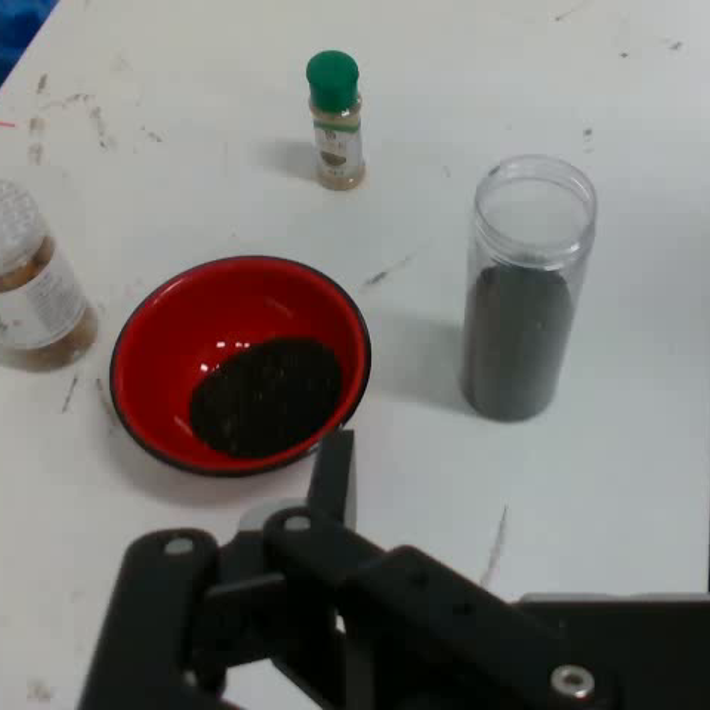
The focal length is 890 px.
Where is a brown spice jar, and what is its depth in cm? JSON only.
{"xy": [15, 283], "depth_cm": 53.0}
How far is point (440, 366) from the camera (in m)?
0.603
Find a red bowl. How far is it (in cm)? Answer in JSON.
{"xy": [240, 361], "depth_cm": 59.4}
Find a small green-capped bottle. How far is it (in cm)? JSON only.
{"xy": [336, 122], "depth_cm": 63.3}
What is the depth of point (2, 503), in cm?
55.4
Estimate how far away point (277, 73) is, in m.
0.762
